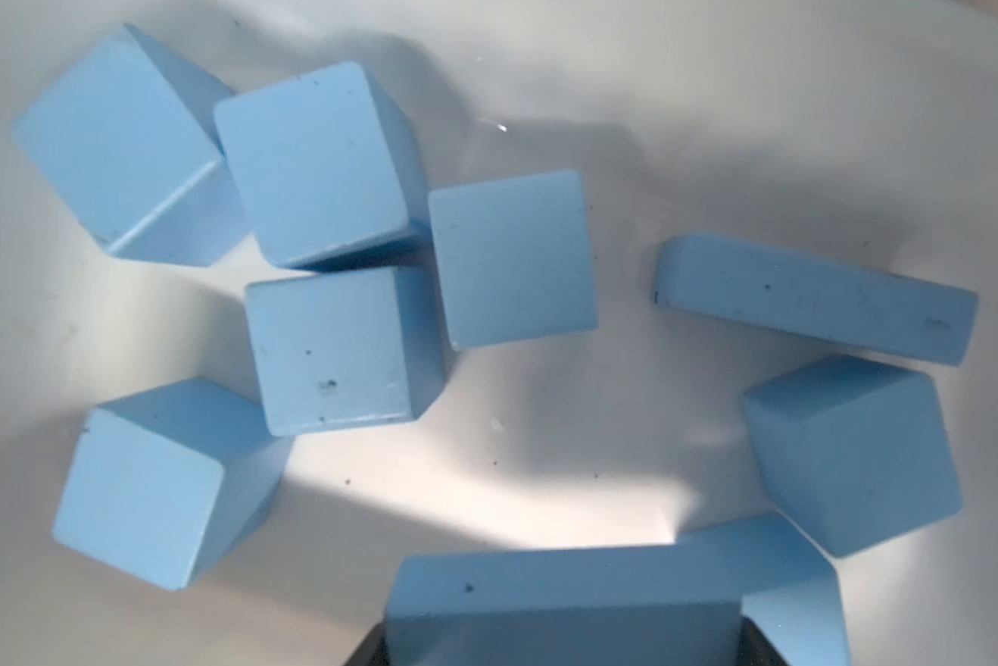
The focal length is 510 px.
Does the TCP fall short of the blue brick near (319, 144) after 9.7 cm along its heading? Nope
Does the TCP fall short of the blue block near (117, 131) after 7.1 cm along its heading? Nope
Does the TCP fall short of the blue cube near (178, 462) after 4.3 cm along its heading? Nope
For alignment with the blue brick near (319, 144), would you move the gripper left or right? Left
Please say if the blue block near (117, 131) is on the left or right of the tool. Left
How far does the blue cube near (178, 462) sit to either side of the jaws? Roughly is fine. Left by 3 in
